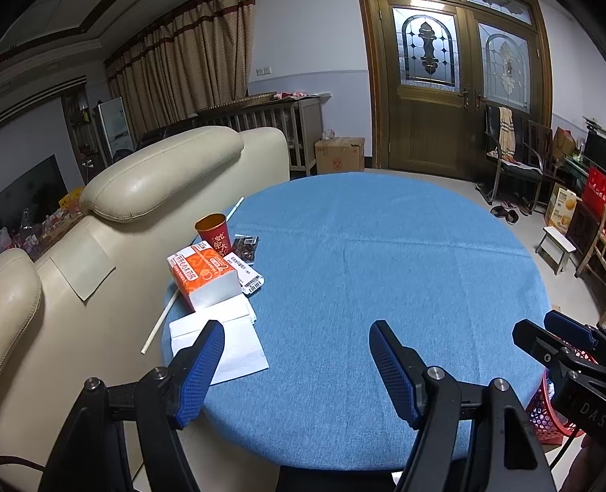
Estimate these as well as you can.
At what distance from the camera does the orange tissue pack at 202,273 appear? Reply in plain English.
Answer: Somewhere near 13.5 inches.
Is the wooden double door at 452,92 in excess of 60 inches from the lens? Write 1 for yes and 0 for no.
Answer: 1
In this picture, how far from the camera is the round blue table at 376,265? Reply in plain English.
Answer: 17.1 inches.
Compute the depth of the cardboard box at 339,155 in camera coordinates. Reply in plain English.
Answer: Roughly 86.5 inches.
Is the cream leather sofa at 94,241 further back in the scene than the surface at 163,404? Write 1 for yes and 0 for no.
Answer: 1
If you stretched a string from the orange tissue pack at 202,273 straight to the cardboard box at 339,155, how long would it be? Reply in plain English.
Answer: Roughly 83.4 inches.
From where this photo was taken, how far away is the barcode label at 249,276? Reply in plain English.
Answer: I'd say 16.3 inches.
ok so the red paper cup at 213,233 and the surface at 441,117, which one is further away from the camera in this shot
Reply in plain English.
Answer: The surface at 441,117 is further away.
